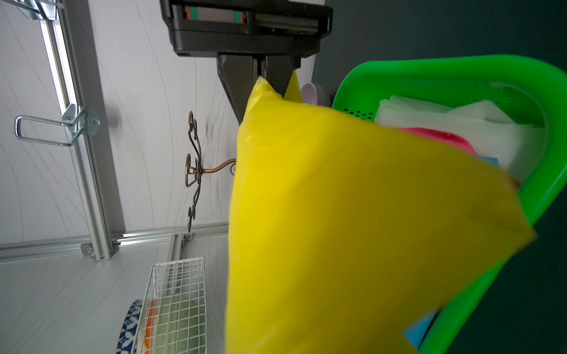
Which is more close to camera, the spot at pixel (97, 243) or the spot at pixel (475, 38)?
The spot at pixel (475, 38).
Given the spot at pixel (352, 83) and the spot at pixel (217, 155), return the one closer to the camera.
The spot at pixel (352, 83).
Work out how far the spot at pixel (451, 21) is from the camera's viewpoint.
25.6 centimetres.
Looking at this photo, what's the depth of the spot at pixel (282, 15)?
9.9 centimetres.
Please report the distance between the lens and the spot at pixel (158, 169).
58.8 centimetres.
